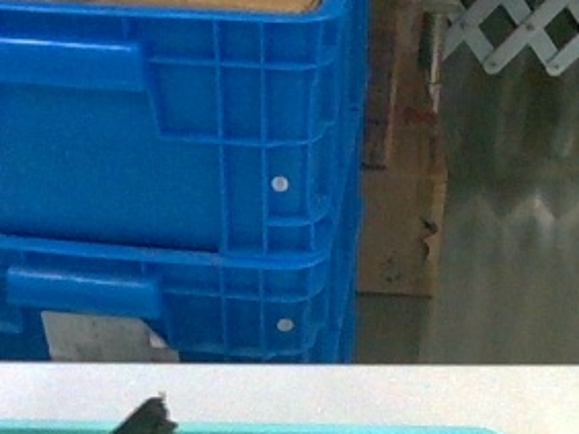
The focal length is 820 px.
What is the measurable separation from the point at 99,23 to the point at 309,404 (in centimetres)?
25.1

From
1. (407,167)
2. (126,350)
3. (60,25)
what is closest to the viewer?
(60,25)

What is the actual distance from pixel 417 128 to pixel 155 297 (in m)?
0.603

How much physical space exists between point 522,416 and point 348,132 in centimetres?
26.4

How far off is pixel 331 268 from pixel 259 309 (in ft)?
0.224

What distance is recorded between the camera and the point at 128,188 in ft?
1.752

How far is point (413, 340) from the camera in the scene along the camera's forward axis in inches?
38.94

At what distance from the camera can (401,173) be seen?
0.969 m

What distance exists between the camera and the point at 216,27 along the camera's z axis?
469 millimetres

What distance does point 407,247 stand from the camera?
1.009 meters

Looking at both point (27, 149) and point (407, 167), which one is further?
point (407, 167)

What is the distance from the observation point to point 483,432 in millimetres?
315

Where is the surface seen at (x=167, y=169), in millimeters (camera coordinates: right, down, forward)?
(-76, -29, 523)

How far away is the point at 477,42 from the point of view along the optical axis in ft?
4.520

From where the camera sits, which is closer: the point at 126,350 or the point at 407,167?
the point at 126,350

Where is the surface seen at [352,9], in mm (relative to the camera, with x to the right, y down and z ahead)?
(45, -149, 597)

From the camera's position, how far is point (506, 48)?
138.1cm

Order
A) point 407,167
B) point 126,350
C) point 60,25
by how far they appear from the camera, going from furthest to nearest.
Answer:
point 407,167 > point 126,350 > point 60,25

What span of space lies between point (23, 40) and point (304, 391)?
0.855 feet

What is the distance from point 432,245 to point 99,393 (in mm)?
589

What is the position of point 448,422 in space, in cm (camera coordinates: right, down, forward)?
(9.3, 12.0, 47.4)

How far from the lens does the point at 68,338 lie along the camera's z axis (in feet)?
1.967
